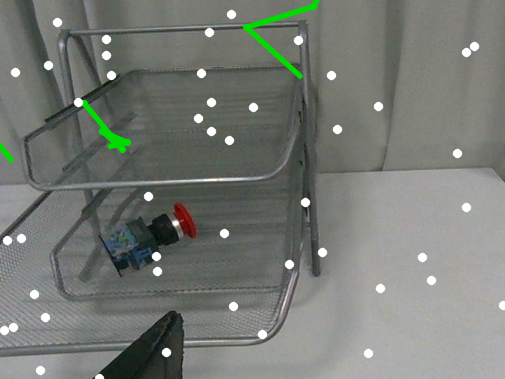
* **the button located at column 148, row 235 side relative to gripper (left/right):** left
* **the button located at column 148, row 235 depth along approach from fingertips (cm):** 25.7
